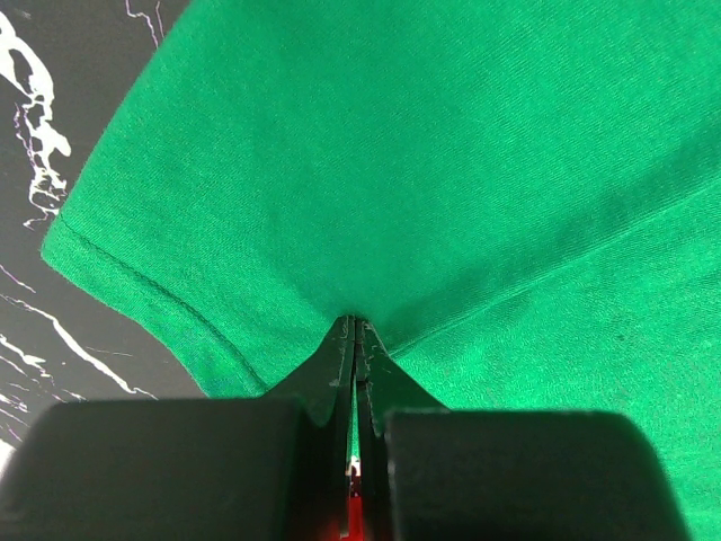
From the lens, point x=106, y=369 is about 8.0 in away.
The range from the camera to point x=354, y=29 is 3.7 in.
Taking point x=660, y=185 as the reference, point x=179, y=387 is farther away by 3.9 in.
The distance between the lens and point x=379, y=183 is 4.5 in.
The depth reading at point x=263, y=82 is 4.1 in.
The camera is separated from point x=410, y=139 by 4.2 in.
